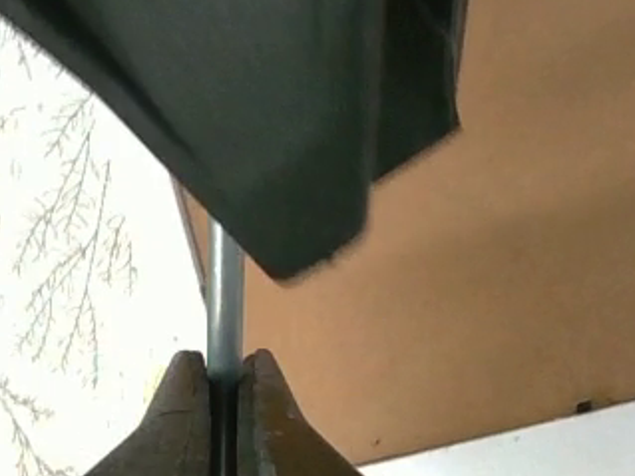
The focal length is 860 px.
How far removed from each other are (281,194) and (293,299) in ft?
0.53

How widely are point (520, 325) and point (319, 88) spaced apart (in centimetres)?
16.4

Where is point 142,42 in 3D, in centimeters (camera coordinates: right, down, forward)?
(-1.7, -1.9, 8.2)

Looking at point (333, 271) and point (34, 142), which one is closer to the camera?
point (333, 271)

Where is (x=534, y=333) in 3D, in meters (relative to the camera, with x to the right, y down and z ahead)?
(0.055, 0.025, 0.229)

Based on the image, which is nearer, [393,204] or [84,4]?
[84,4]

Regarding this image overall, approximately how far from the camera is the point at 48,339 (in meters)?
0.29

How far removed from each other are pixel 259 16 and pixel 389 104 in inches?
1.31

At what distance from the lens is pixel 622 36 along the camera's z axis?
229 millimetres

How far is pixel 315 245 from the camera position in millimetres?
88

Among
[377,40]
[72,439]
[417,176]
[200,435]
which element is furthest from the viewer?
[72,439]

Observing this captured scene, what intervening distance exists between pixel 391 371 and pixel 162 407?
132mm

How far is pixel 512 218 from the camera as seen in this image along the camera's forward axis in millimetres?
233

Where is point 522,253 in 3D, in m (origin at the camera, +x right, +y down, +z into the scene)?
(0.053, 0.004, 0.231)

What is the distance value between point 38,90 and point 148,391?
0.11 meters

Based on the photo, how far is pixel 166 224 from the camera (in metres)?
0.28

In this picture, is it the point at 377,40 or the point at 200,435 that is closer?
the point at 377,40

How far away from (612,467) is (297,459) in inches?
5.88

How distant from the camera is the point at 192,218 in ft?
0.92

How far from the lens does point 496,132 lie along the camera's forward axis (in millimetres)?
235

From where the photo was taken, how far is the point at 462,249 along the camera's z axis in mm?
235

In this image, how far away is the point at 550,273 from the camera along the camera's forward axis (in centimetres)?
22.9

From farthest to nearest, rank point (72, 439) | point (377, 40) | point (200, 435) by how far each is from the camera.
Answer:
point (72, 439)
point (200, 435)
point (377, 40)
